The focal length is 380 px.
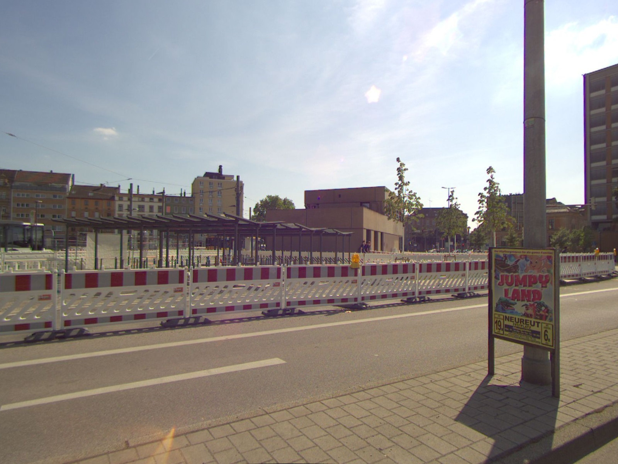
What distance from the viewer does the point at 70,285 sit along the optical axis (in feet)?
21.0

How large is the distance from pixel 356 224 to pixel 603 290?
20366mm

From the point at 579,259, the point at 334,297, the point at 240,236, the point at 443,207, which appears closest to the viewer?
the point at 334,297

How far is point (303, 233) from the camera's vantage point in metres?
33.3

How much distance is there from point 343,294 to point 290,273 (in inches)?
63.6

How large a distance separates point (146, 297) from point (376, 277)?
9127mm

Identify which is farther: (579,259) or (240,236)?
(240,236)

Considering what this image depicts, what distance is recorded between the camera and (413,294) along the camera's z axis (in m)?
10.8

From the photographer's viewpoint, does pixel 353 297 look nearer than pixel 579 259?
Yes

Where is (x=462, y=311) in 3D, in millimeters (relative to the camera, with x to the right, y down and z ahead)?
(3333, 1651, 8390)

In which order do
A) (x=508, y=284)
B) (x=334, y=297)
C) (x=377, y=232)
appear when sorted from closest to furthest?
(x=508, y=284), (x=334, y=297), (x=377, y=232)

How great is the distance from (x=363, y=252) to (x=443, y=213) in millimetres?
6524

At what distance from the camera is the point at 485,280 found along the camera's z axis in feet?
13.0

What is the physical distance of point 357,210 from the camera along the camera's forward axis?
31.6 metres

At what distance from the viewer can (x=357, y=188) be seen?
40987 millimetres

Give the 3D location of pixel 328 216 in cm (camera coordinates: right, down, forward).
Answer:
(160, -129, 3254)

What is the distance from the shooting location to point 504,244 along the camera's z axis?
3973 mm

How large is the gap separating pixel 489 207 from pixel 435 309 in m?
16.0

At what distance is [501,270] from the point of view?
12.7 feet

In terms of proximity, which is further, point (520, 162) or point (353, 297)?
point (353, 297)

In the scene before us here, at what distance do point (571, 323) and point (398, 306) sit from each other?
3274 mm

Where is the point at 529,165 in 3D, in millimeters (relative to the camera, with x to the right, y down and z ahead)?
(2154, -626, 3819)

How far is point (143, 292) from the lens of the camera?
12.2 meters
